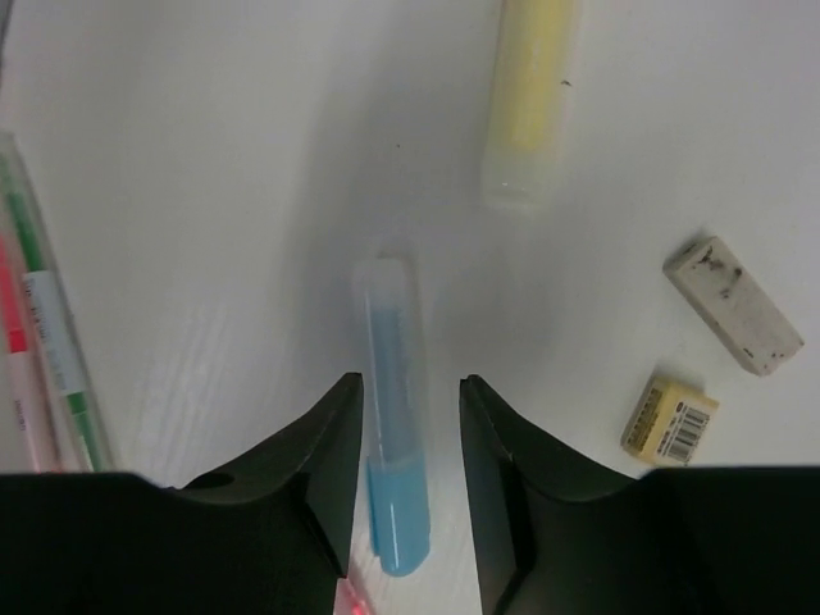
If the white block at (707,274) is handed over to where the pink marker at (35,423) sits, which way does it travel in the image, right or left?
left
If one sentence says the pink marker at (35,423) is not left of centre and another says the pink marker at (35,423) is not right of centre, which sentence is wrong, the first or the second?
the first
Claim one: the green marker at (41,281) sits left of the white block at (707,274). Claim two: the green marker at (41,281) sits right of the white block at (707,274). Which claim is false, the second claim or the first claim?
the second claim
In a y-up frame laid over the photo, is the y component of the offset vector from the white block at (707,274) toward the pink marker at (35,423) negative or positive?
negative
